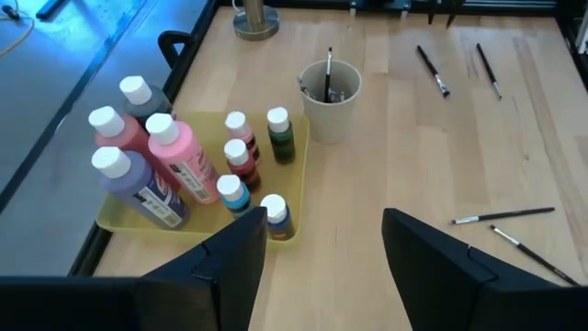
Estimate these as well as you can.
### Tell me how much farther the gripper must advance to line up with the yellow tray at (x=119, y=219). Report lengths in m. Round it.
Approx. 0.24 m

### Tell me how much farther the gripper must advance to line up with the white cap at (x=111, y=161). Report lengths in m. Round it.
Approx. 0.18 m

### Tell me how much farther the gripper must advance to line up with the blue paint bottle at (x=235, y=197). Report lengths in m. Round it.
Approx. 0.21 m

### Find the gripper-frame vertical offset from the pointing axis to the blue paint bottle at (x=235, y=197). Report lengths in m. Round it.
Down 0.09 m

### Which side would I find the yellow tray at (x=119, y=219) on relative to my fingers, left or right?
Left

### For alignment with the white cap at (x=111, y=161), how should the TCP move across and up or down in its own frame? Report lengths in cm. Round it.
Left 19 cm and down 4 cm

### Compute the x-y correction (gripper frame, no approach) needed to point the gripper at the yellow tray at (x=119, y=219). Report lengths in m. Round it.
Left 0.24 m and down 0.14 m

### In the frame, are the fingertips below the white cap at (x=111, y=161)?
Yep

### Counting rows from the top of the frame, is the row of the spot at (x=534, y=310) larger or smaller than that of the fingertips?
Larger

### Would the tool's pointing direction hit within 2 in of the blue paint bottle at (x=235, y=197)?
Nope

